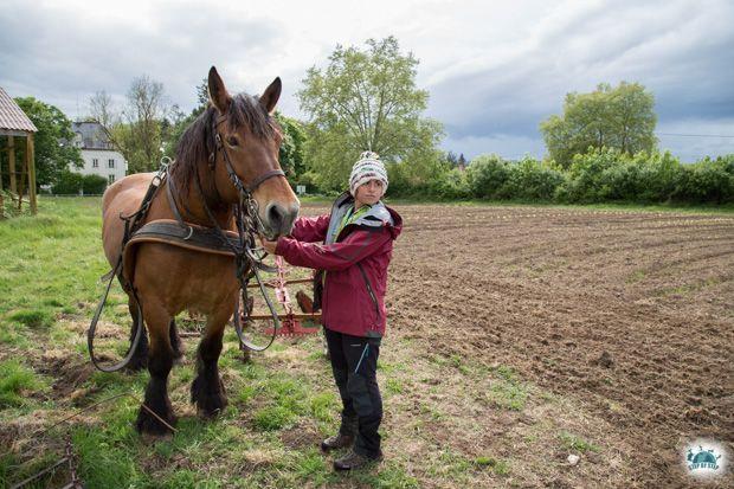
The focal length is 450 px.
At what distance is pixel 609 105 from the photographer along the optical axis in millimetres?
48844

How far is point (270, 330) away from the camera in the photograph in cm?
531

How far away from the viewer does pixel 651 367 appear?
4496mm

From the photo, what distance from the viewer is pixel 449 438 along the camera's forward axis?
3229 millimetres

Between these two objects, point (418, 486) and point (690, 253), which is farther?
point (690, 253)

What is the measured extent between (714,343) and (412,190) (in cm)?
3388

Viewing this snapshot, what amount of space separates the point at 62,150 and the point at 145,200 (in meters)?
45.3

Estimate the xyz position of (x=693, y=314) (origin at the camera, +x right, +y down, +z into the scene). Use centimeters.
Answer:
(449, 96, 625)

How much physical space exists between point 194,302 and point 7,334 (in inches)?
126

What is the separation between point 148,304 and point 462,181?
1337 inches

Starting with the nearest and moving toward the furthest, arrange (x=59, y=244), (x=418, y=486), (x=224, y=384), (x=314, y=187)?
(x=418, y=486)
(x=224, y=384)
(x=59, y=244)
(x=314, y=187)

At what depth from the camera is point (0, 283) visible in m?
6.81

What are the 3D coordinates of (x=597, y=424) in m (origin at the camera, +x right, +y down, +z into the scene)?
(1.76, 1.37, 3.47)

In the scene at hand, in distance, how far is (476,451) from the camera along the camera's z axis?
3.09m

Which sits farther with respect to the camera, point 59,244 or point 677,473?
point 59,244

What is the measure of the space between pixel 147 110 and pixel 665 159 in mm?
41238

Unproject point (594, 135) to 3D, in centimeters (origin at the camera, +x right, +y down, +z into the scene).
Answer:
(2498, -1194, 4981)

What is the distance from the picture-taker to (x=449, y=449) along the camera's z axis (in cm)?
311

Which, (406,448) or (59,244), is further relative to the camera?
(59,244)

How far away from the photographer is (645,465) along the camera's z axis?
2990 mm

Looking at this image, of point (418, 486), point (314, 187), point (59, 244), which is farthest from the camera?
point (314, 187)

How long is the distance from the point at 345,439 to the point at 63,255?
8.72 metres

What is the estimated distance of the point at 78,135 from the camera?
59.7m
